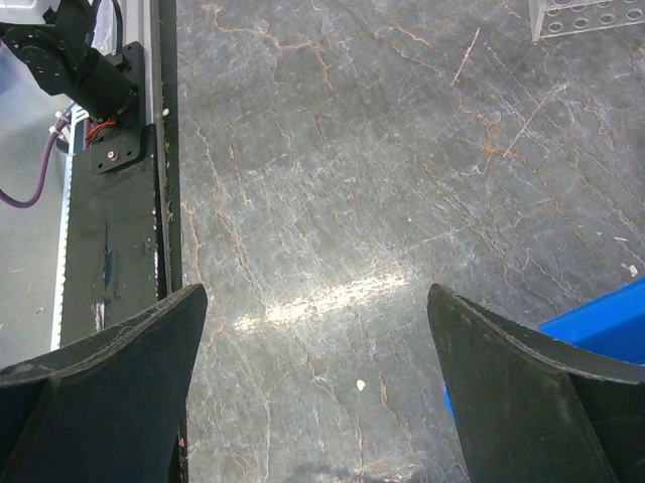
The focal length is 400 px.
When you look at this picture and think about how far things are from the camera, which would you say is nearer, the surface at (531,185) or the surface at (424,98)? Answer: surface at (531,185)
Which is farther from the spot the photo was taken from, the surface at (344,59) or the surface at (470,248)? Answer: surface at (344,59)
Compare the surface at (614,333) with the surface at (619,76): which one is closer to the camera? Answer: surface at (614,333)
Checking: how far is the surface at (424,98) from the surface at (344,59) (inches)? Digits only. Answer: 4
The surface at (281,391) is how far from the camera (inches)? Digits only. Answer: 12
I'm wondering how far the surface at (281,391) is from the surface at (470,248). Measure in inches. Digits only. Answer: 7
